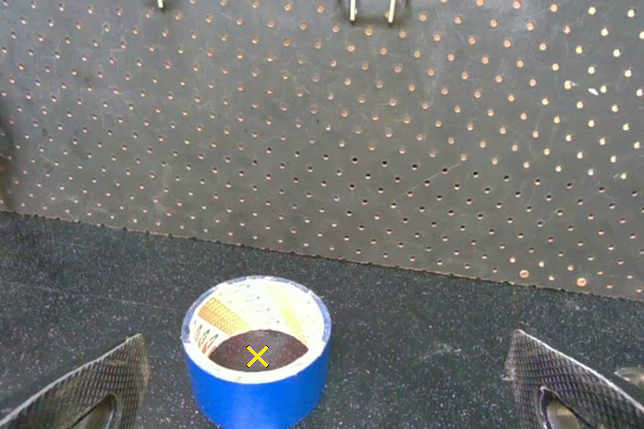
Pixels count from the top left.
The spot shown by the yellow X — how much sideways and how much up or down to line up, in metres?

Left 0.054 metres / down 0.148 metres

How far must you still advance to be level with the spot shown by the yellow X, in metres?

0.126 metres

